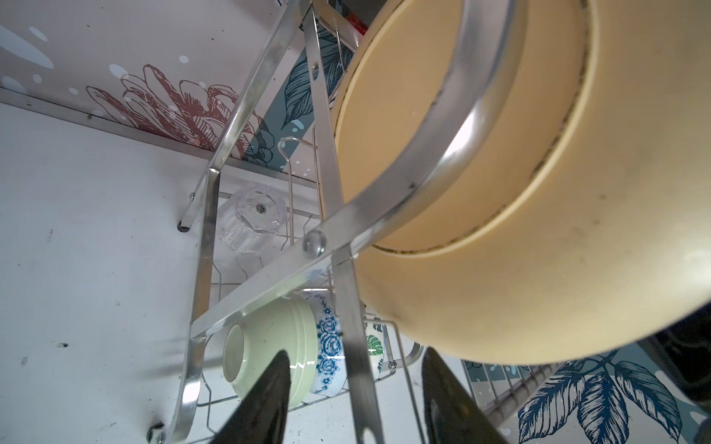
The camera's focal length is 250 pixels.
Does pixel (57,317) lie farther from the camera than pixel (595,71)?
Yes

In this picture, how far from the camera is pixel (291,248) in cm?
10.6 cm

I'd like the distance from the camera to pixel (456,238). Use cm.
8.7 cm

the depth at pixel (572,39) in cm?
6.9 cm

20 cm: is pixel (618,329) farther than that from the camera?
No

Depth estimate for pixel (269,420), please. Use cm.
7.3 cm

